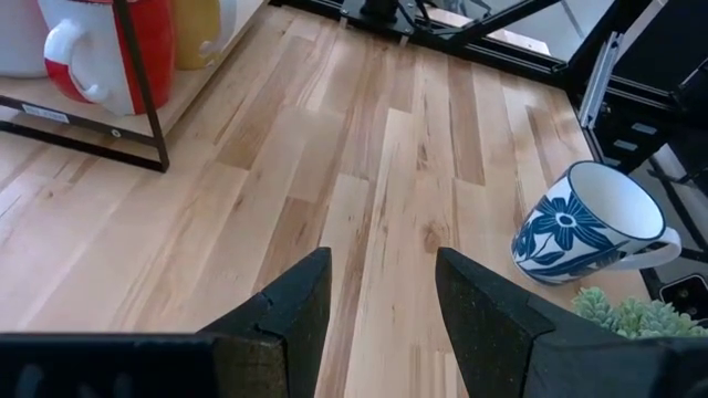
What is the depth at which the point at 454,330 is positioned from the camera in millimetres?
92

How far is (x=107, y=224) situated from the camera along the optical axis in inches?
11.68

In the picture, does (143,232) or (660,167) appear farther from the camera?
(660,167)

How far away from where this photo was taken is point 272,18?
1.863 ft

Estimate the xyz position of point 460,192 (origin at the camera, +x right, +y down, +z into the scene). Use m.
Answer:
(0.122, -0.010, 0.418)

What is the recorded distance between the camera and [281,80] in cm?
47.3

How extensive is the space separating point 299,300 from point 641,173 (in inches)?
107.84

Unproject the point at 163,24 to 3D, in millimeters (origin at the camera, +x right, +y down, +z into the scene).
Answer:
(-150, -137, 275)

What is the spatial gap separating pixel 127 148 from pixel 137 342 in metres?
0.371

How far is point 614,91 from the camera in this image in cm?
64.2

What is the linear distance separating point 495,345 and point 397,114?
17.29 inches

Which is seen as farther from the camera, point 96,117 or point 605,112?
point 605,112

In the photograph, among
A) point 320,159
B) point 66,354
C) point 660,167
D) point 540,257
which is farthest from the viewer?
point 660,167

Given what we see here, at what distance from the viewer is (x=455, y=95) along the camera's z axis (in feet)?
1.798

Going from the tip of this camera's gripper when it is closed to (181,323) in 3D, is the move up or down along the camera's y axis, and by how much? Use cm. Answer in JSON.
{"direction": "down", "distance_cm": 7.1}

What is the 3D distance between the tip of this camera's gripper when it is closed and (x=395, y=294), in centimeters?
22.0

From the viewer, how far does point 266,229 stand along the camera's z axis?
32.9cm

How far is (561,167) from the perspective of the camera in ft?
1.625

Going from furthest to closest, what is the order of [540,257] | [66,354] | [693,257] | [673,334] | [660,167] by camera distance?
[660,167] → [693,257] → [540,257] → [673,334] → [66,354]

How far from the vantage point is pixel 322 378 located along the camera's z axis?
262 mm

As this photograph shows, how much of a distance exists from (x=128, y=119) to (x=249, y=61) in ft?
0.708

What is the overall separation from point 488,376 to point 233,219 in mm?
290

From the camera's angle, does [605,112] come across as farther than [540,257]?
Yes

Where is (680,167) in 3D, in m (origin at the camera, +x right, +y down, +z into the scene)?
(2.107, -0.223, 2.300)

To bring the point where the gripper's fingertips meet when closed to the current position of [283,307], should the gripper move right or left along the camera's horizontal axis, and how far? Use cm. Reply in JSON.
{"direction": "left", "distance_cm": 2.4}

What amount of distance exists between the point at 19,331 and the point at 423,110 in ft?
1.542

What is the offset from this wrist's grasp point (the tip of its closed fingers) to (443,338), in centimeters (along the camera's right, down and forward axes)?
(6.3, 9.7, 19.4)
